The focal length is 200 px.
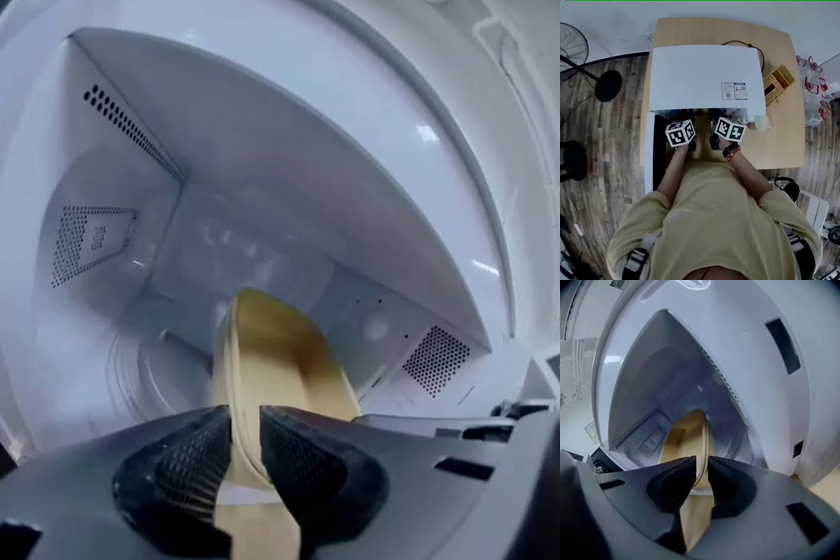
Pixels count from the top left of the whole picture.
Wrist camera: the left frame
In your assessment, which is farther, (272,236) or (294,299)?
(294,299)

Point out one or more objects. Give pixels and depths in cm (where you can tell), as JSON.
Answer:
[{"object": "glass turntable", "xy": [148, 370]}, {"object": "tan food container", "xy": [280, 355], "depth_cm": 19.6}]

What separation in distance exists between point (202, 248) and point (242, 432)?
26.3 centimetres

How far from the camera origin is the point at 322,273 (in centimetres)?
35.2

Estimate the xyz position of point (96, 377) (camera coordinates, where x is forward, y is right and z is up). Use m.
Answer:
(0.103, -0.138, -0.071)

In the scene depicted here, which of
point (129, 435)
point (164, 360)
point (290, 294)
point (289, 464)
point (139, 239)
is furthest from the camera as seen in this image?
point (290, 294)

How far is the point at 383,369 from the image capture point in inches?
8.35

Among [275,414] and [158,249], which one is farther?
[158,249]

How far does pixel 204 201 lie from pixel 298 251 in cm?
16.4

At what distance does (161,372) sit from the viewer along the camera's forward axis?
0.501 ft

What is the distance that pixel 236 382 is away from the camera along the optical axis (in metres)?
0.106

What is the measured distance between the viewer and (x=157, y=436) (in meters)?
0.052

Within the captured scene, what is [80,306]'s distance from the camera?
0.118 m

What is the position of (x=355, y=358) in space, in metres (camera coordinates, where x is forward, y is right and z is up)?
(0.249, 0.102, -0.101)

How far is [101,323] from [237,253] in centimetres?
21.4

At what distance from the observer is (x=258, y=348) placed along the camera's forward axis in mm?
192

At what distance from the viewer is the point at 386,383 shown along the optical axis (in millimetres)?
201

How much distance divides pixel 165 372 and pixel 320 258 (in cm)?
28.5
